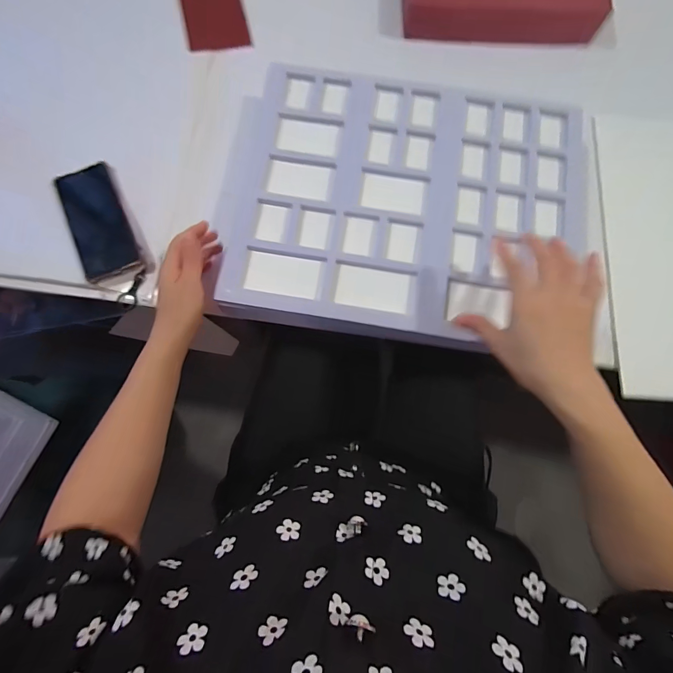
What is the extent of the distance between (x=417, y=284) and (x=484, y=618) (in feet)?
1.077

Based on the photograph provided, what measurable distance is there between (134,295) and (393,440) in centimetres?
41.0

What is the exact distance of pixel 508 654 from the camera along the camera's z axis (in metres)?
0.198

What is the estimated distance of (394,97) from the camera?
1.686ft

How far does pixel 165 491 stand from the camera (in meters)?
0.974

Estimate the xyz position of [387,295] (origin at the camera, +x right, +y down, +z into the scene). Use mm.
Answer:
(62, -50, 458)

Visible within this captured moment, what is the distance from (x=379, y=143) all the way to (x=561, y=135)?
0.249 m

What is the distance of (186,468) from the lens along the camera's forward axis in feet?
3.273

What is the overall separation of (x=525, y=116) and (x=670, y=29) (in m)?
0.492

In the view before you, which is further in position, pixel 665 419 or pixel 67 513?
pixel 665 419

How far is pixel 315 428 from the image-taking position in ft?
1.733

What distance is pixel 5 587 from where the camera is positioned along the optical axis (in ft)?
0.923

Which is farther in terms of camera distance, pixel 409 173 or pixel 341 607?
pixel 409 173

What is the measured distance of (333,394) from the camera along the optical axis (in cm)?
54.4

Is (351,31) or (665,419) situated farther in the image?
(665,419)

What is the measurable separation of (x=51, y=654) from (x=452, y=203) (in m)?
0.539

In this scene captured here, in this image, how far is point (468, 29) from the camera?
601mm

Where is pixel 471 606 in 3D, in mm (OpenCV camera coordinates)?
(79, 158, 220)

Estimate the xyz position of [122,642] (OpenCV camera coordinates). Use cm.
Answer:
(-11.2, 16.1, 19.7)

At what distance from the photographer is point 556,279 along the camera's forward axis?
13.85 inches

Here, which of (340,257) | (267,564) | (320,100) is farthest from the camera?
(320,100)

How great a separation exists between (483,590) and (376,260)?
0.342m

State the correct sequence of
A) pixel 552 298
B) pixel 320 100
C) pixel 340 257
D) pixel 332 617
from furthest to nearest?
pixel 320 100 → pixel 340 257 → pixel 552 298 → pixel 332 617
